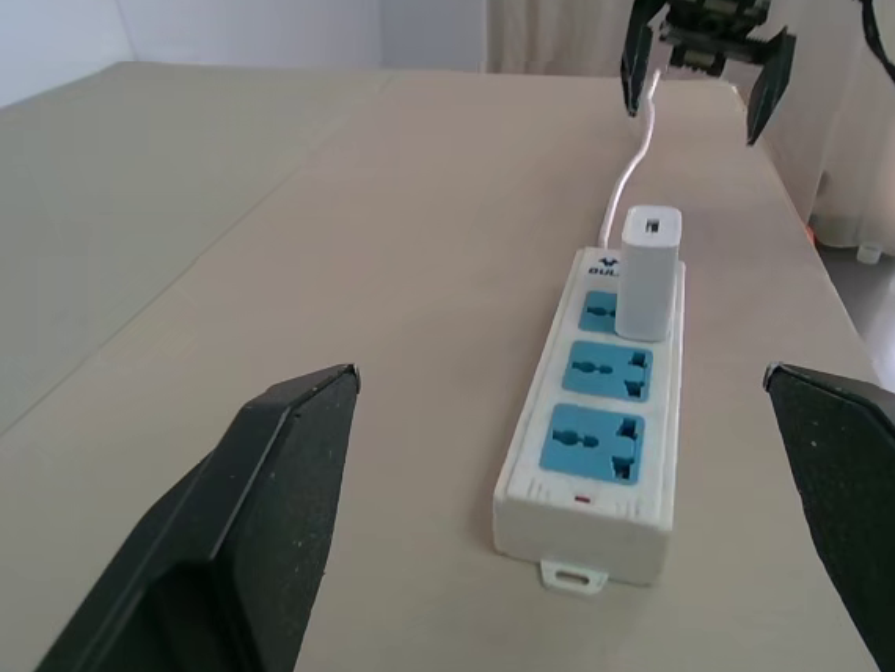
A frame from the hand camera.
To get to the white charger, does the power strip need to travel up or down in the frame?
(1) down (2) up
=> 2
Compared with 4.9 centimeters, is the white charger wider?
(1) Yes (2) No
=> 2
